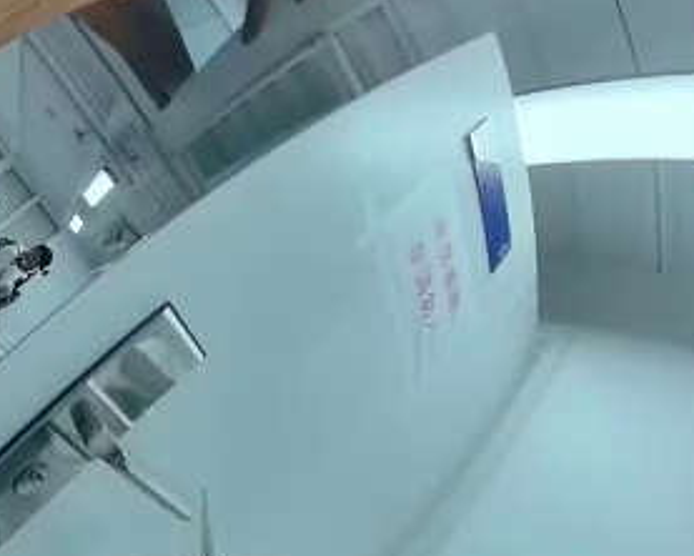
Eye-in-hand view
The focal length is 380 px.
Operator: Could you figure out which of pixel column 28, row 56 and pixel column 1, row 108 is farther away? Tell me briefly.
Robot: Pixel column 1, row 108, by depth.
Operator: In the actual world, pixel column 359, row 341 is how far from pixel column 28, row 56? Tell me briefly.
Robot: The distance is about 385.4cm.
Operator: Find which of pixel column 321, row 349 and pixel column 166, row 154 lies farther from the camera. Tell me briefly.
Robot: The more distant is pixel column 166, row 154.
